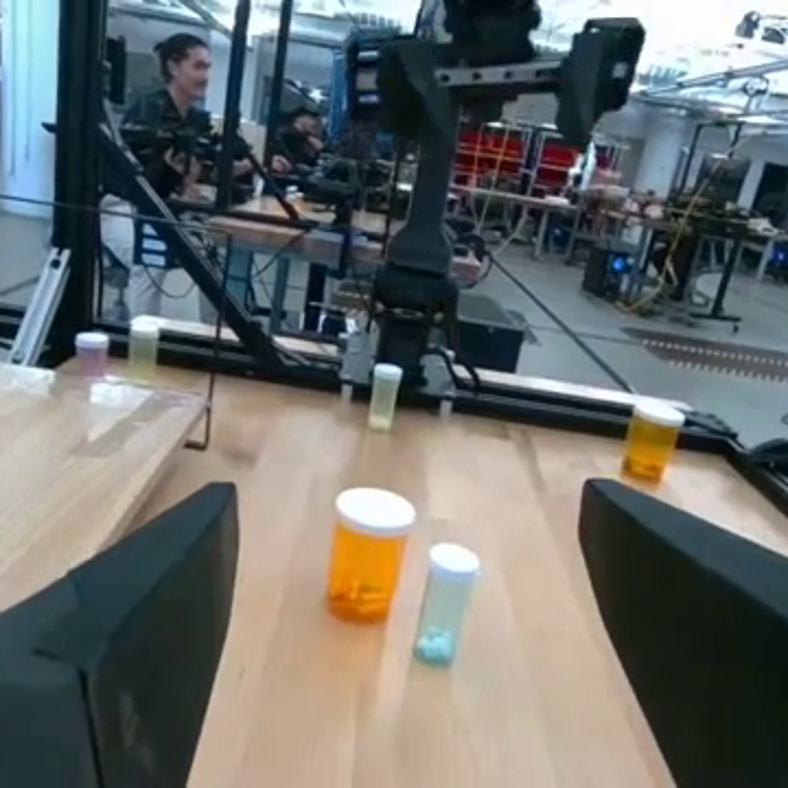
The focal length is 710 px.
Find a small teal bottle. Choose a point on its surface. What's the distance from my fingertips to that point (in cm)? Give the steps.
Where the fingertips would meet: at (428, 512), depth ≈ 10.9 cm
Small teal bottle: at (454, 565), depth ≈ 37.0 cm
Forward = object depth − fingertip depth = 37.0 − 10.9 = 26.1 cm
Right of the fingertips ≈ 3.9 cm
Down from the fingertips ≈ 7.2 cm
Total distance = √(forward² + right² + down²) = √(26.1² + 3.9² + 7.2²) = 27.4 cm
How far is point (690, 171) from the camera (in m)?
4.89
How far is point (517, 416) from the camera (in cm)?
78.6
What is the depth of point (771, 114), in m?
4.81
